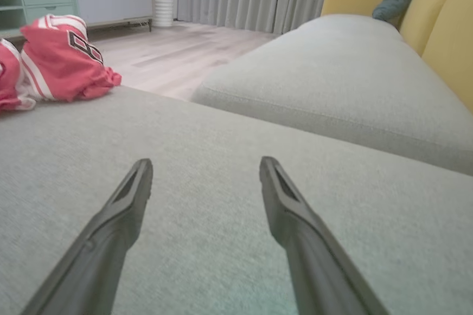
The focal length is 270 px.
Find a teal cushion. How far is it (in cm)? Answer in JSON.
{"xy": [390, 10], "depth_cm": 179.5}
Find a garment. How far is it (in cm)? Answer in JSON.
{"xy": [69, 76], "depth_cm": 34.8}
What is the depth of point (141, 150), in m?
0.249
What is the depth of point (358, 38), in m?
1.044
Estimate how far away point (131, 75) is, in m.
1.655
